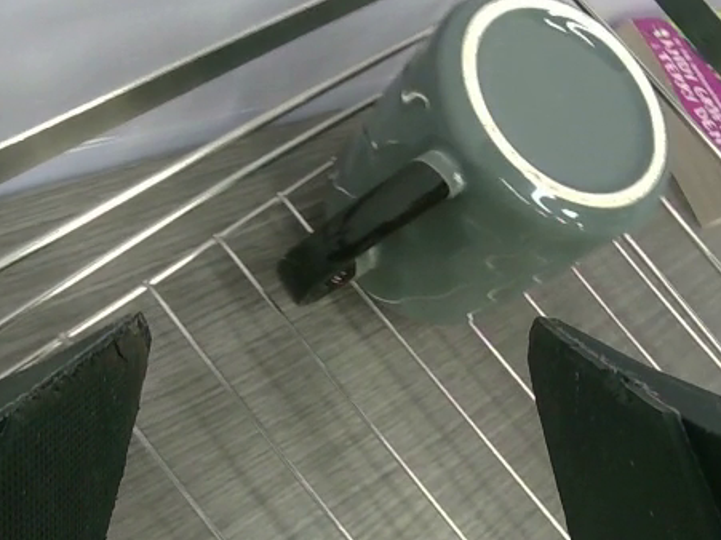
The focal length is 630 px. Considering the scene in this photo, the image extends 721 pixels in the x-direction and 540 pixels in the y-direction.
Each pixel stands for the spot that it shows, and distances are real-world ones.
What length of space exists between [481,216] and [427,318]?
71 millimetres

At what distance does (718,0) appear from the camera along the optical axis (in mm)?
438

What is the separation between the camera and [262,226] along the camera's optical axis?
0.253m

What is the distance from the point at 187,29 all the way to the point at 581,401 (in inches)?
6.32

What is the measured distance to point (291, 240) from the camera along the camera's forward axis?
25.6 cm

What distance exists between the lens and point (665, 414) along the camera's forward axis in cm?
8.8

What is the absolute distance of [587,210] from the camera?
0.165 meters

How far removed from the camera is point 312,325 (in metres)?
0.247

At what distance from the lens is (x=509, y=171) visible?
0.527ft

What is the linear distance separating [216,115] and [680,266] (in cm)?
25.8

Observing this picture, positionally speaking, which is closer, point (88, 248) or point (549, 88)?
point (549, 88)

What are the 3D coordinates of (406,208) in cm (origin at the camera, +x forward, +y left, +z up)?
(17.4, -1.3, 1.7)

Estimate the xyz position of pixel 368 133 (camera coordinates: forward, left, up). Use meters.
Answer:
(0.210, -0.003, 0.046)

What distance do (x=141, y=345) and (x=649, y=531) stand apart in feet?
0.358

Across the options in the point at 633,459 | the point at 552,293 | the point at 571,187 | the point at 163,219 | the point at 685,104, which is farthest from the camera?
the point at 685,104

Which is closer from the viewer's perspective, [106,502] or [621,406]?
[621,406]

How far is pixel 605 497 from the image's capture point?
0.357 ft

